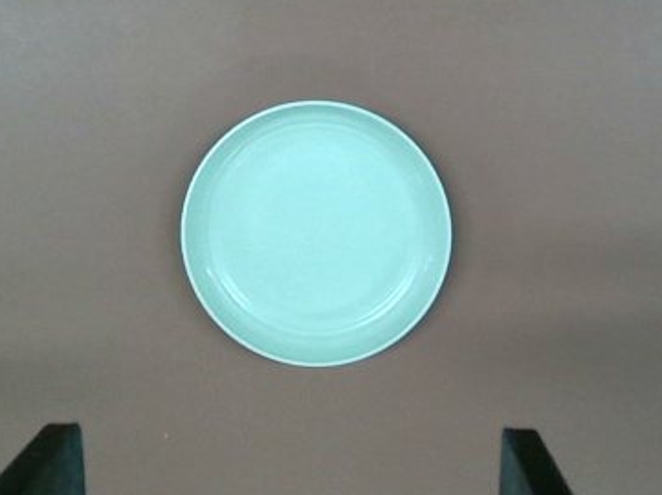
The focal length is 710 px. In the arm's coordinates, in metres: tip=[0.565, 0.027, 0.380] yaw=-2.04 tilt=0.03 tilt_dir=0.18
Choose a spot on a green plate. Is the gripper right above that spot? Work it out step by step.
Green plate: pixel (314, 211)
Spot straight below the gripper: (335, 218)
Gap right in the picture ≈ -0.015 m
Gap up in the picture ≈ 0.006 m
Picture right, in the arm's axes = (cos(yaw), sin(yaw)) = (cos(-2.04), sin(-2.04)) = (-0.452, -0.892)
Picture up, in the arm's axes = (-sin(yaw), cos(yaw)) = (0.892, -0.452)
Move = gap right × picture right + gap up × picture up = -0.015 × (-0.452, -0.892) + 0.006 × (0.892, -0.452) = (0.012, 0.011) m
Goal = tip + move = (0.565, 0.027) + (0.012, 0.011) = (0.577, 0.038) m
Distance to move = √(0.012² + 0.011²) = 0.016 m
Lined up (within 0.02 m)? 0.016 < 0.02, so yes
